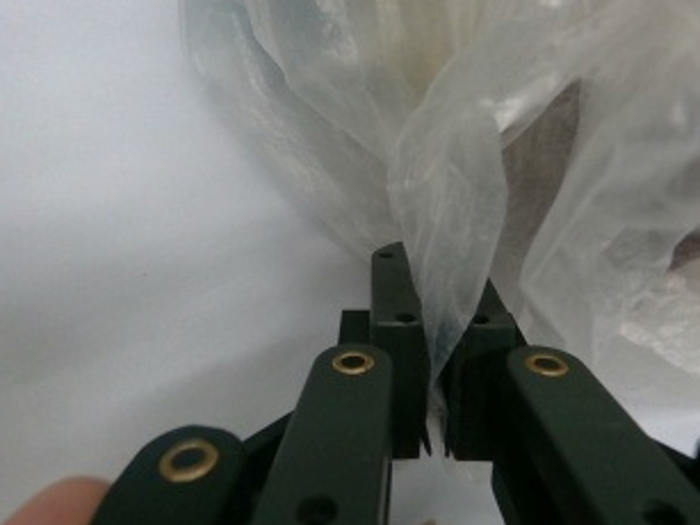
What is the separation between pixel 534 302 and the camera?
3.74 inches

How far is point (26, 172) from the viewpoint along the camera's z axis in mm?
113

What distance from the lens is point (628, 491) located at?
0.155 feet

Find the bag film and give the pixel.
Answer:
(628, 156)

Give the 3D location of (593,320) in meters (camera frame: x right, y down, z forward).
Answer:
(0.049, 0.012, 0.097)

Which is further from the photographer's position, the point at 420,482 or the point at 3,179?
the point at 3,179

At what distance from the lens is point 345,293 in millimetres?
96

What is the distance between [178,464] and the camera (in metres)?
0.056

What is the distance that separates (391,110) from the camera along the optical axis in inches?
4.22

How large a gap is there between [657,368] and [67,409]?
0.118 m

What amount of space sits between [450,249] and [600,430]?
0.035m

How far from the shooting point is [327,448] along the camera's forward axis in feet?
0.178

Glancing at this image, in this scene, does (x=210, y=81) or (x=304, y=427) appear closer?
(x=304, y=427)

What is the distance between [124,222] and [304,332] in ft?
0.154

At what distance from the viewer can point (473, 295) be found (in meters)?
0.077

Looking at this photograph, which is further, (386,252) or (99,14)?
(99,14)

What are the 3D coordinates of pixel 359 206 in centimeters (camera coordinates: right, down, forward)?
(0.2, -1.1, 10.1)

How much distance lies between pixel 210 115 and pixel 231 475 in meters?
0.084
